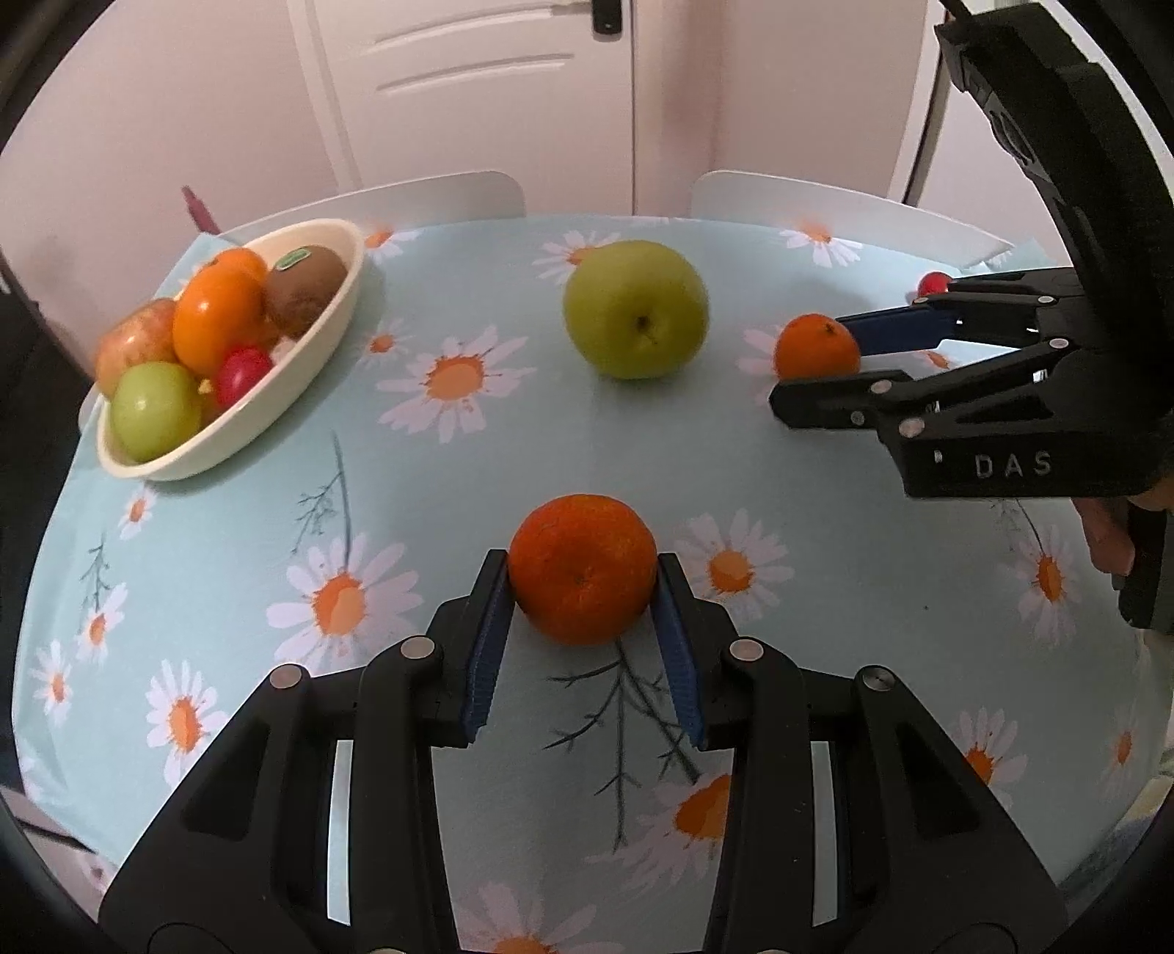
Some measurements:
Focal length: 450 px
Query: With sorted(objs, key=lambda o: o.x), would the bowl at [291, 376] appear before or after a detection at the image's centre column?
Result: Before.
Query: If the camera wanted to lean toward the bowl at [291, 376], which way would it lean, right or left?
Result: Left.
